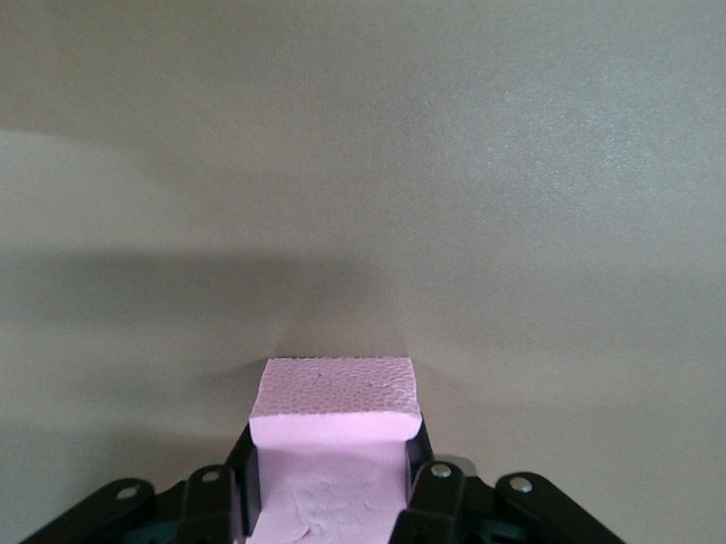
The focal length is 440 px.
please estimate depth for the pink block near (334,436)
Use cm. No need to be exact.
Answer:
13 centimetres.
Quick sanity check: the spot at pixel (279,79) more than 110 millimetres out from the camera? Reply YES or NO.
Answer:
YES.
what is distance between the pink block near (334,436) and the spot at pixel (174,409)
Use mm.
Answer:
99 millimetres.
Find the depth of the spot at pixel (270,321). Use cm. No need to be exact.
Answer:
19 centimetres.
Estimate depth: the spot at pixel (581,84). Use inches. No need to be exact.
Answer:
7 inches.
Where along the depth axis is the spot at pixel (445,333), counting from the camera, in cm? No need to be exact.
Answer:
19 centimetres.
